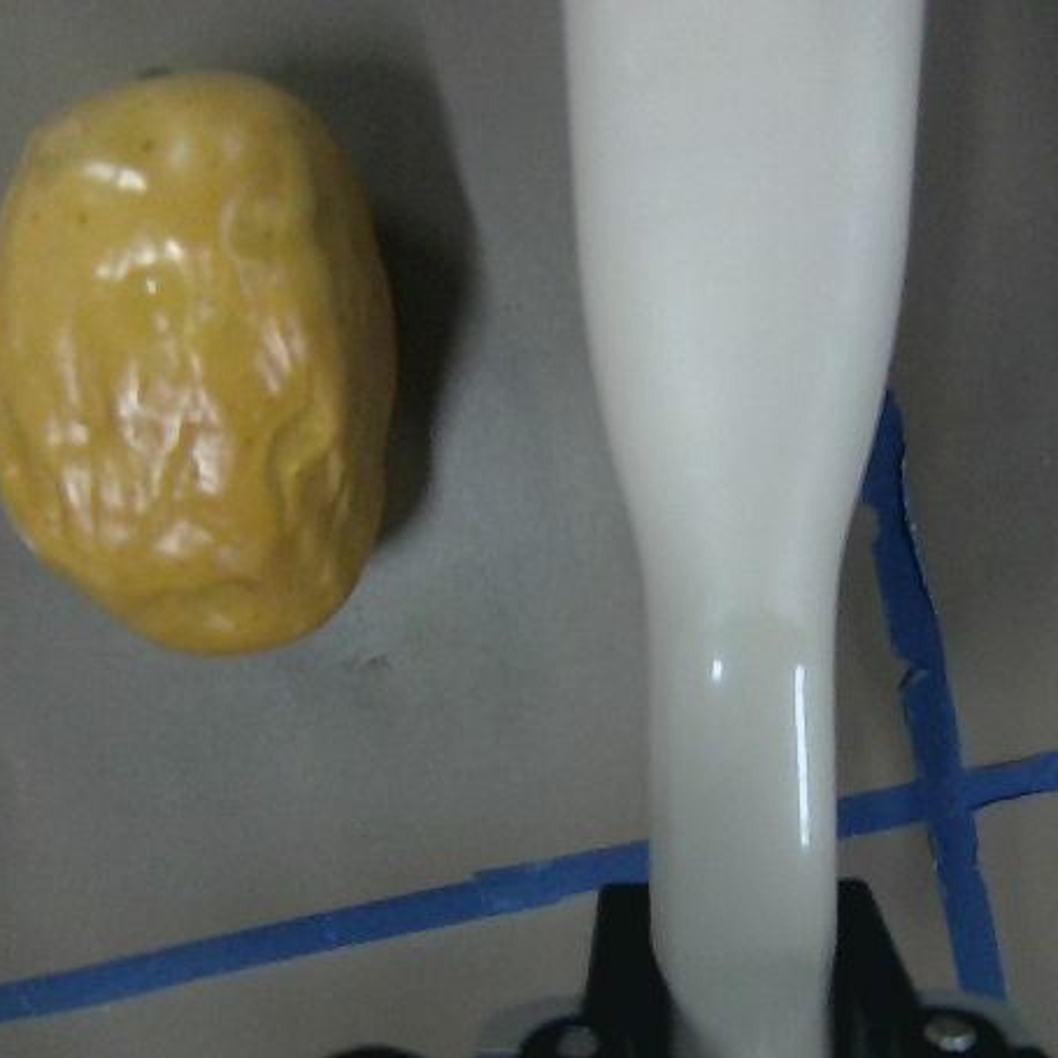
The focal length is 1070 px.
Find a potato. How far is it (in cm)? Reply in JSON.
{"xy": [187, 359], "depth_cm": 15.4}
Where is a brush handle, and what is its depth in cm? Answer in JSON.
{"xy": [742, 466], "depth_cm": 12.5}
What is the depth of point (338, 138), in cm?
19.0
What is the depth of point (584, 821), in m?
0.230
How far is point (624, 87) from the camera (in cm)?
12.1
